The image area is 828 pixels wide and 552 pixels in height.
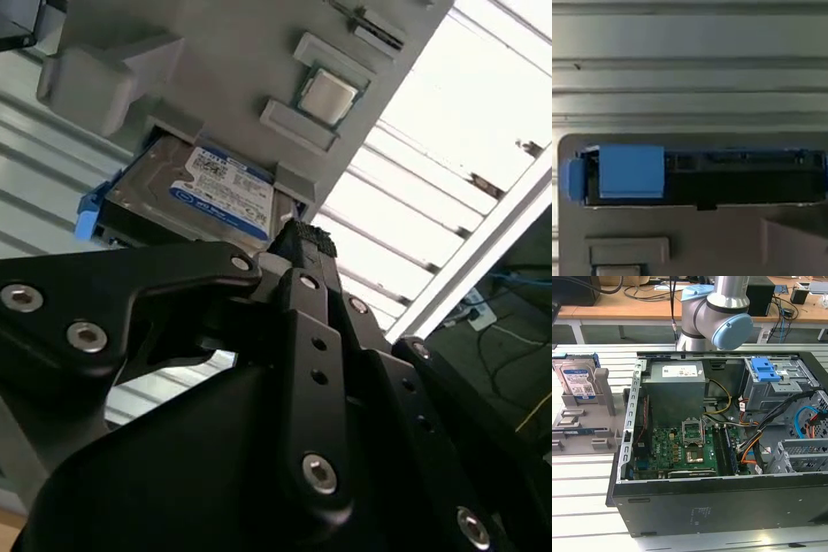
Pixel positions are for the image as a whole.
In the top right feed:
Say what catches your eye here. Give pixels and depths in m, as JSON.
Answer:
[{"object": "holder", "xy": [737, 262], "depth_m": 0.365}, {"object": "disk", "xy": [710, 172], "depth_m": 0.216}]

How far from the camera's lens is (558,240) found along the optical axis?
35.5 centimetres

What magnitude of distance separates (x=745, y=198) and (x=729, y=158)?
0.057 ft

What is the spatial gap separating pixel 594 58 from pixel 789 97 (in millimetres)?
143

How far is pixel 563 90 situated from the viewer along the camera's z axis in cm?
36.6

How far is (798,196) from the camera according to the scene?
221mm

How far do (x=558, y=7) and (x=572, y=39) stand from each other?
2.7cm

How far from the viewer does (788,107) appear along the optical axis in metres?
0.384

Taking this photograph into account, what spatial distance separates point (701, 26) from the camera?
379 mm

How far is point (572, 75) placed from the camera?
36.5 centimetres

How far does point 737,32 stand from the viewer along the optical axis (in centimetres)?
38.2

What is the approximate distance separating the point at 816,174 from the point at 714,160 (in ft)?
0.140

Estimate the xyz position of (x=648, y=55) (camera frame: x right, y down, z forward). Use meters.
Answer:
(-0.031, -0.059, 0.372)

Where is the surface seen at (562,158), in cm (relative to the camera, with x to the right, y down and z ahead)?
(-8.9, 1.4, 35.2)

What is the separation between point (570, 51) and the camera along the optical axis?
1.198 feet
